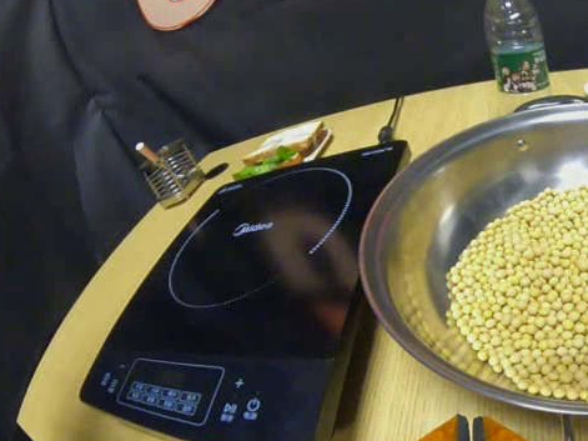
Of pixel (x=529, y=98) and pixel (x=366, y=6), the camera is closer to pixel (x=529, y=98).
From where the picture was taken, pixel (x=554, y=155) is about 238 mm away.
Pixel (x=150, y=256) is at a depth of 536 mm.
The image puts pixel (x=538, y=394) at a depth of 139 mm.
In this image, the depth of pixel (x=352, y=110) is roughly 680 mm.
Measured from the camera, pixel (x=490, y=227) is 243 mm away.
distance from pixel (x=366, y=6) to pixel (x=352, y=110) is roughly 219 mm
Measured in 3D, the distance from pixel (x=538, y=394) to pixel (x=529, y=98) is 331 mm.
